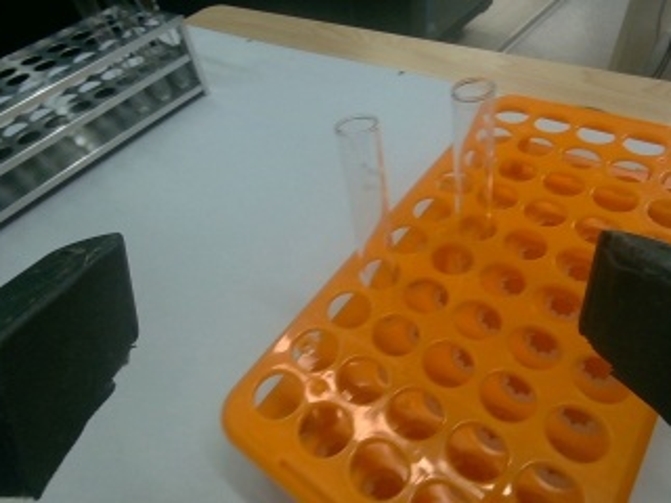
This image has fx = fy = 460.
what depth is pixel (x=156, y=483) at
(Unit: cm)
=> 20.0
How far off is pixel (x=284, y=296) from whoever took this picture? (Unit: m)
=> 0.259
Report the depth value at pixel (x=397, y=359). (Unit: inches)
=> 6.7
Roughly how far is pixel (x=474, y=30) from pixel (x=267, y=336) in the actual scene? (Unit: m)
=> 2.045
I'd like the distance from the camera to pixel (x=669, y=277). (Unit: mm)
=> 68
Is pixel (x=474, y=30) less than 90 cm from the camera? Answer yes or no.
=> No.
